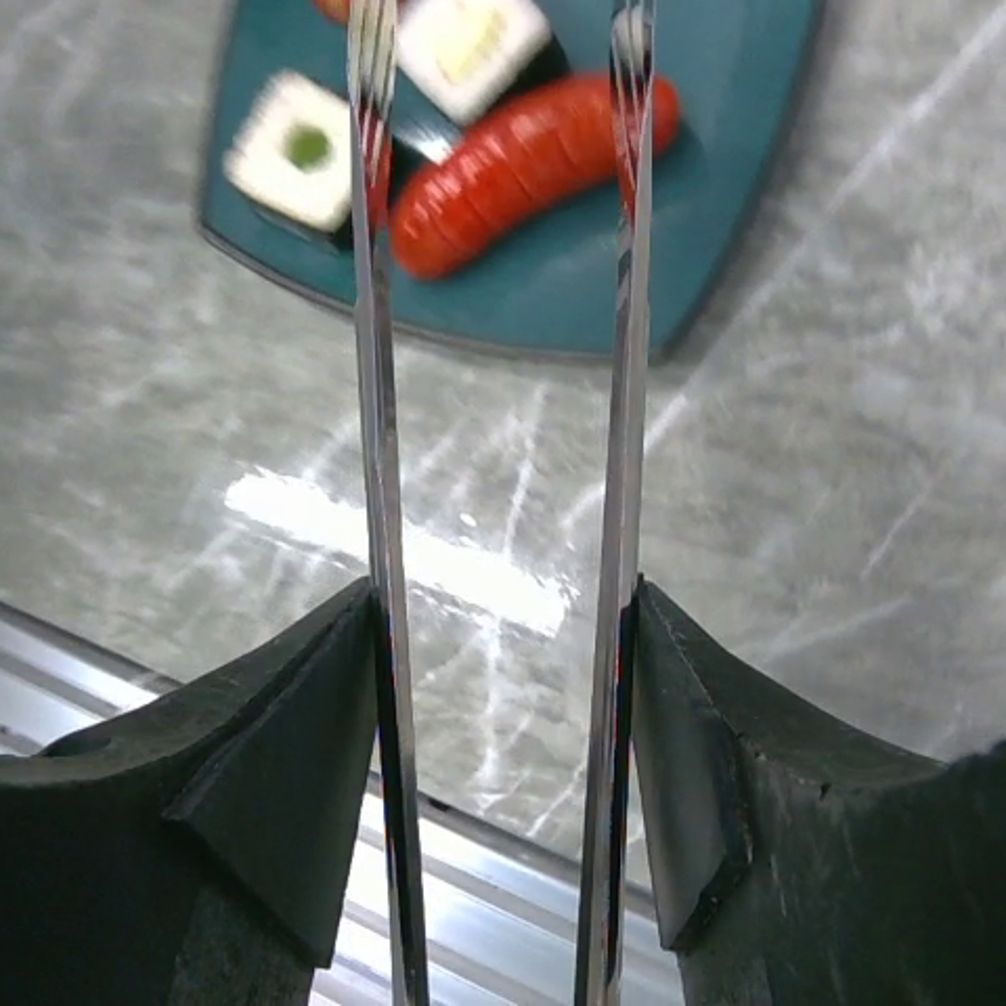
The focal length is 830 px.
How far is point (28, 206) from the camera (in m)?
0.319
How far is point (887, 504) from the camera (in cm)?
24.7
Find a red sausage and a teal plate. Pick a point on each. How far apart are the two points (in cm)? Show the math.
Red sausage: at (543, 147), depth ≈ 23.4 cm
Teal plate: at (539, 294), depth ≈ 25.4 cm
Offset across the image ≈ 3.7 cm
Depth offset = 25.4 - 23.4 = 2.0 cm
Distance = √(offset across the image² + depth offset²) = √(3.7² + 2.0²) = 4.2 cm
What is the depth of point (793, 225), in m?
0.251
